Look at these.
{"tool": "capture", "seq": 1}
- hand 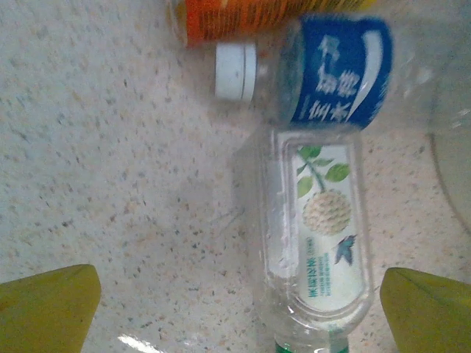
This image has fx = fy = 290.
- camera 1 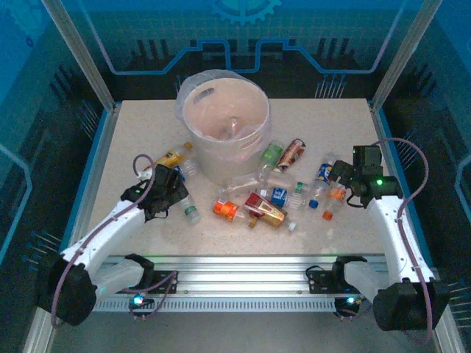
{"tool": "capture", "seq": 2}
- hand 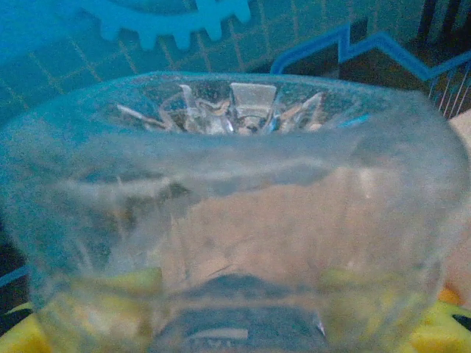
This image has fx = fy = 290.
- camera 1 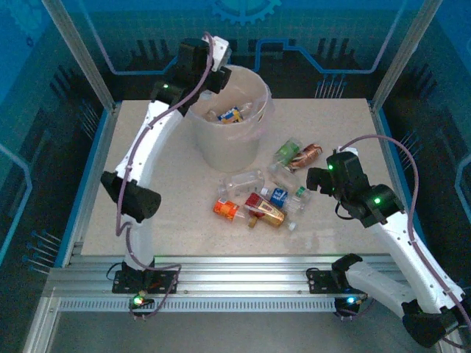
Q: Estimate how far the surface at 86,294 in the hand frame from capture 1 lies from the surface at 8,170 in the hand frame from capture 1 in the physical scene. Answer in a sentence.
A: The surface at 8,170 in the hand frame from capture 1 and the surface at 86,294 in the hand frame from capture 1 sit about 126 mm from each other.
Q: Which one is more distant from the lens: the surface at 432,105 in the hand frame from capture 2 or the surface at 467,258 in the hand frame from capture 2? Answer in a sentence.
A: Comparing the surface at 467,258 in the hand frame from capture 2 and the surface at 432,105 in the hand frame from capture 2, the more distant object is the surface at 432,105 in the hand frame from capture 2.
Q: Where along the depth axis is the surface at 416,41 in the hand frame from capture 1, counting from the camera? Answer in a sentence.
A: The estimated depth of the surface at 416,41 in the hand frame from capture 1 from the camera is 216 mm.
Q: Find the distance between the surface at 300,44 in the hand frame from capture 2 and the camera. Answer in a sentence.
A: From the lens, the surface at 300,44 in the hand frame from capture 2 is about 350 mm away.
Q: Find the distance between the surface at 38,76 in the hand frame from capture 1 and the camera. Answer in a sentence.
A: The surface at 38,76 in the hand frame from capture 1 lies at roughly 174 mm from the camera.
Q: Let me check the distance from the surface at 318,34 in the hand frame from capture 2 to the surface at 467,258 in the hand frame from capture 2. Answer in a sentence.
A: The vector from the surface at 318,34 in the hand frame from capture 2 to the surface at 467,258 in the hand frame from capture 2 has a length of 287 mm.
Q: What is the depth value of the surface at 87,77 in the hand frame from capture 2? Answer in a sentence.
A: The camera is separated from the surface at 87,77 in the hand frame from capture 2 by 286 mm.
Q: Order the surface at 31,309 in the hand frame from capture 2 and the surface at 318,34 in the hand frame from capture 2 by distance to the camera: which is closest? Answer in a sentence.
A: Out of the surface at 31,309 in the hand frame from capture 2 and the surface at 318,34 in the hand frame from capture 2, closest to the camera is the surface at 31,309 in the hand frame from capture 2.
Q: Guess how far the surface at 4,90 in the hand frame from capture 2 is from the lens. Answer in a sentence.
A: The depth at the surface at 4,90 in the hand frame from capture 2 is 267 mm.
